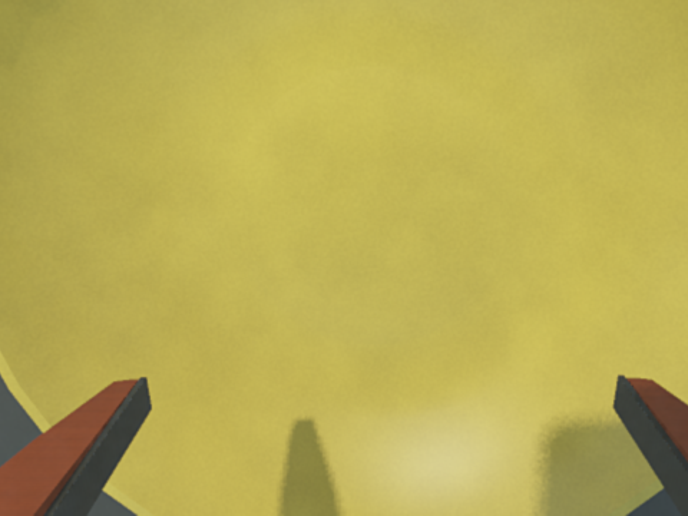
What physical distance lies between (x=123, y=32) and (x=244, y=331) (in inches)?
3.39

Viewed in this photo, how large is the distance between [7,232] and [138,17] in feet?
0.196

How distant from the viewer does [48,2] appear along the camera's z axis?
0.413ft

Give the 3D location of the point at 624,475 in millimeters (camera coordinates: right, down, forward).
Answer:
(70, 55, 144)

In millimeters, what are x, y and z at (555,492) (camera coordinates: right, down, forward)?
(56, 62, 153)

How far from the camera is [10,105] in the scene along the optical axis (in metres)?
0.134

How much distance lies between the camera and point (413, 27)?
145mm

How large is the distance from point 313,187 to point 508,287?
0.202 feet

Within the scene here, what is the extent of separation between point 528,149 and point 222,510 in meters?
0.128

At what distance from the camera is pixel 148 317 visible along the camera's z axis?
16.7cm

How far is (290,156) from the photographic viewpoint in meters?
0.158

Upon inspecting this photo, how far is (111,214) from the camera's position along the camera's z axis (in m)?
0.157

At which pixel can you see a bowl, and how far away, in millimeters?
[379, 235], 163 millimeters

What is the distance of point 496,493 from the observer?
0.160 meters

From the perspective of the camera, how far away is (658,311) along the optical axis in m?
0.145
